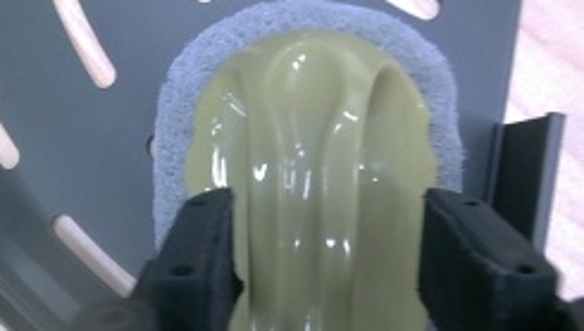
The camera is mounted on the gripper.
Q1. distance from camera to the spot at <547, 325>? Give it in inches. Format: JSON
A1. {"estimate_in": 2.8}

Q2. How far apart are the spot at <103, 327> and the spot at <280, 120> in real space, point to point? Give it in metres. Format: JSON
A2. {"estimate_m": 0.049}

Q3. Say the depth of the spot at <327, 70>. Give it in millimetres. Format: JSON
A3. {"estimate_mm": 97}

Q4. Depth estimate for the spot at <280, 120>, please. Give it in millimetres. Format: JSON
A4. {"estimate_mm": 97}

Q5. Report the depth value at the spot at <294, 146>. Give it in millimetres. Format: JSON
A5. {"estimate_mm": 96}

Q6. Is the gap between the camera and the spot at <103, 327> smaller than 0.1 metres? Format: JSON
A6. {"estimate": true}

